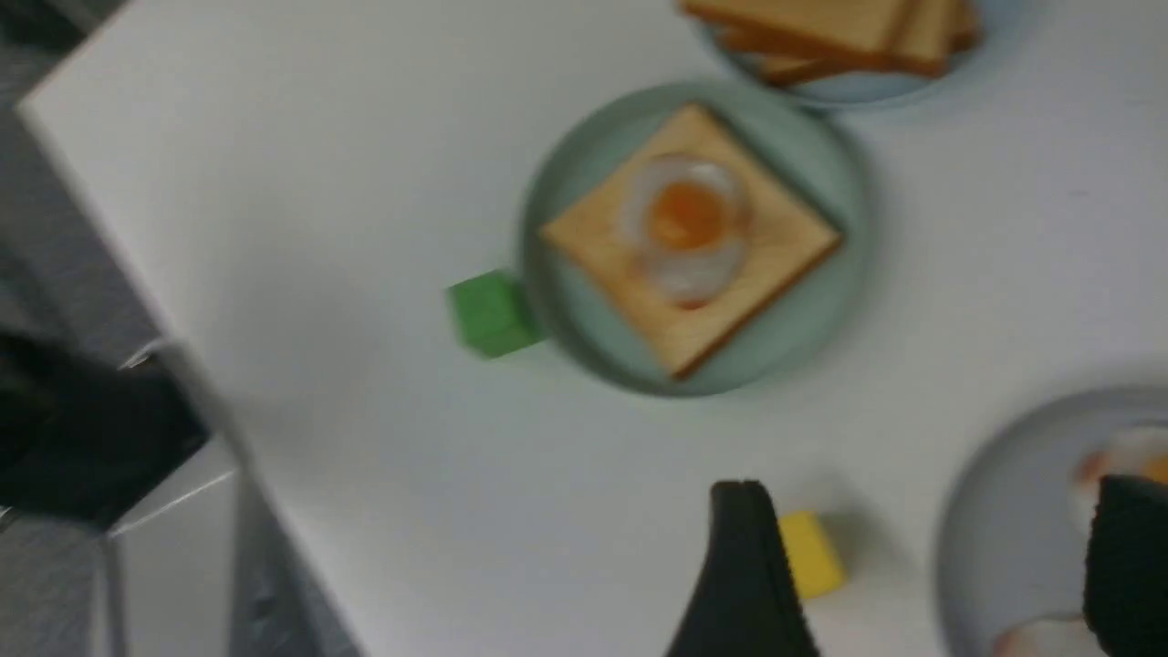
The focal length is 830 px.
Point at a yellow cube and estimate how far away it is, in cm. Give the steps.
Position in the image: (817, 571)
Edge pixels: (800, 512), (824, 594)
Span in pixels = sqrt((824 - 800)^2 + (594 - 512)^2) = 85 px
Real span ≈ 3.6 cm
Depth = focal length * real span / span in pixels = 830 * 3.6 / 85 = 35.2 cm
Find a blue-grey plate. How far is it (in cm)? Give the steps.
Position in the image: (788, 138)
Edge pixels: (521, 239), (872, 239)
Span in pixels = 872 - 521 = 351 px
Real span ≈ 19.0 cm
Depth = focal length * real span / span in pixels = 830 * 19.0 / 351 = 44.9 cm
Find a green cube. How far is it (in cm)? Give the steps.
Position in the image: (493, 318)
Edge pixels: (478, 276), (507, 353)
Span in pixels = sqrt((507 - 478)^2 + (353 - 276)^2) = 82 px
Real span ≈ 4.5 cm
Depth = focal length * real span / span in pixels = 830 * 4.5 / 82 = 45.5 cm
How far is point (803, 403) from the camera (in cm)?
41.9
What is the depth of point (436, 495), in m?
0.463
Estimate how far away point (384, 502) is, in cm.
47.2
